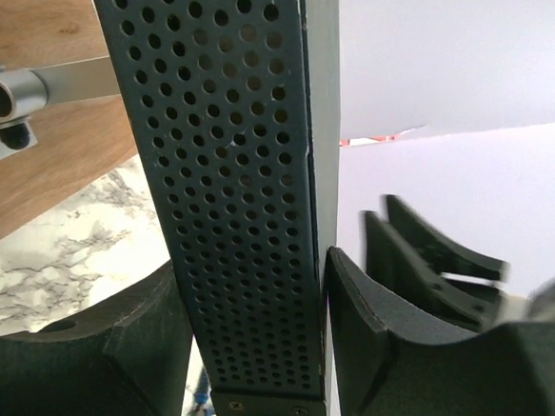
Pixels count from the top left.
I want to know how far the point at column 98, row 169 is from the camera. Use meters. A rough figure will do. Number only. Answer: 0.45
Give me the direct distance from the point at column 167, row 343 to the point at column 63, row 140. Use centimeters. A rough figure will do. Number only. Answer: 38
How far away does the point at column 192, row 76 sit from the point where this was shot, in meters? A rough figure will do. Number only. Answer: 0.08
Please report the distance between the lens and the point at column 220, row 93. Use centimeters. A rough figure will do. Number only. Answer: 8
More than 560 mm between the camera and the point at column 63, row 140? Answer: No.
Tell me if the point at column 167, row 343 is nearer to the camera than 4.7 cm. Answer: No.
